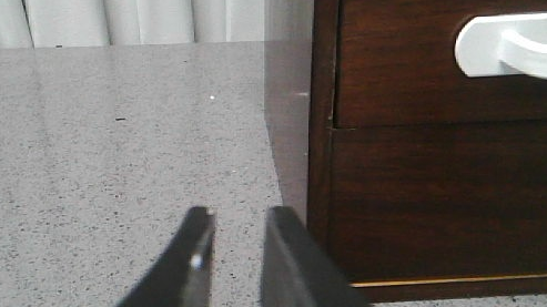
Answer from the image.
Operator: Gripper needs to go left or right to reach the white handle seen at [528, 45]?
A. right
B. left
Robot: A. right
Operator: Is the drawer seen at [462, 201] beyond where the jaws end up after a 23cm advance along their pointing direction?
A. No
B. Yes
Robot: A. No
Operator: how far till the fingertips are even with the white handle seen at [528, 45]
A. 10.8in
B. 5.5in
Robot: B. 5.5in
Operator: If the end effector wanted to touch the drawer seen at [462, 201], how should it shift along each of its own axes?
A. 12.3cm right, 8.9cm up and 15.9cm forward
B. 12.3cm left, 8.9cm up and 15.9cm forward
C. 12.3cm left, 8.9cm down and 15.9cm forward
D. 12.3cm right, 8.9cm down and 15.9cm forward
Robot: D. 12.3cm right, 8.9cm down and 15.9cm forward
